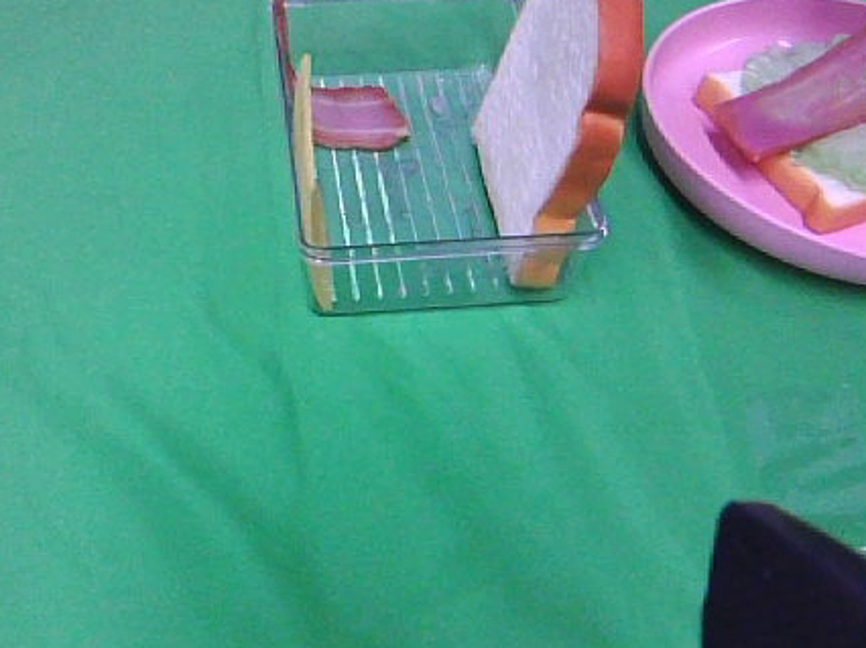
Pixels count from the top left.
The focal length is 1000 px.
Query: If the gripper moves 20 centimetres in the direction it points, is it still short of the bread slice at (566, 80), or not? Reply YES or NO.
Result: YES.
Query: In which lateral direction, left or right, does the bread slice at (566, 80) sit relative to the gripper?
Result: right
